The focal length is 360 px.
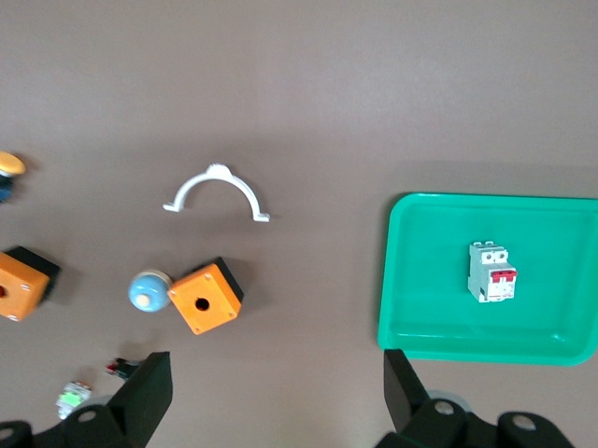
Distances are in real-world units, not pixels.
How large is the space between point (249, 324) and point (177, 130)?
32.0 centimetres

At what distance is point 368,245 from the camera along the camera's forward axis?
0.541 metres

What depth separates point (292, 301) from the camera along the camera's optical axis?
22.59 inches

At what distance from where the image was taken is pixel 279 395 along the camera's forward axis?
628 mm

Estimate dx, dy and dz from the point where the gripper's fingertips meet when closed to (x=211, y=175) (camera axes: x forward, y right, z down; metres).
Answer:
(0.340, -0.114, -0.130)

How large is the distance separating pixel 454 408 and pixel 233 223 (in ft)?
1.522

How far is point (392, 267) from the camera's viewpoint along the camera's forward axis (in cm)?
52.0

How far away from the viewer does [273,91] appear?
1.581ft

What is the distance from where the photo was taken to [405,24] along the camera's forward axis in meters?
0.452

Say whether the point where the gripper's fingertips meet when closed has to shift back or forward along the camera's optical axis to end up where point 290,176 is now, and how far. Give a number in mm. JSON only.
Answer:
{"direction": "forward", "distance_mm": 352}

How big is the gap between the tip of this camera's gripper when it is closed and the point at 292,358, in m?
0.471

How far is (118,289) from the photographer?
58.1cm

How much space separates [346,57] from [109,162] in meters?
0.362

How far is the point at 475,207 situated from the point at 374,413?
1.295 feet

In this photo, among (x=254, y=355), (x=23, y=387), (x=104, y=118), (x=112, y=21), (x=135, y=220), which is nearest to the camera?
(x=112, y=21)

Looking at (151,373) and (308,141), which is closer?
(151,373)

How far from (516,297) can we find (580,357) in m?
0.131

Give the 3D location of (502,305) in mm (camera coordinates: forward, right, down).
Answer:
(560, 313, 125)

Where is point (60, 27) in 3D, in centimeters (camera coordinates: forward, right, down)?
(46.9, -31.5, -26.0)

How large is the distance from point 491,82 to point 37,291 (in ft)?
2.307

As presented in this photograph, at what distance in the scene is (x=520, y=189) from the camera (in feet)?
1.663

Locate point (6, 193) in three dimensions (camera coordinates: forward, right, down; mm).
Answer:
(528, -435, -47)

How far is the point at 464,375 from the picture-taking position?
0.600 meters

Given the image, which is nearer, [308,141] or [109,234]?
[308,141]

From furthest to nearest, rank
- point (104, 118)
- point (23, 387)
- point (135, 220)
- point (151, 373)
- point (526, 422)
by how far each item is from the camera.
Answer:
point (23, 387)
point (135, 220)
point (104, 118)
point (151, 373)
point (526, 422)

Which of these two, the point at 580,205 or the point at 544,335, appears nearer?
the point at 580,205

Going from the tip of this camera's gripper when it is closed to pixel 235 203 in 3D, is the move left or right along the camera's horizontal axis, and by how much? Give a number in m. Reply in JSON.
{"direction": "left", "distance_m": 0.085}
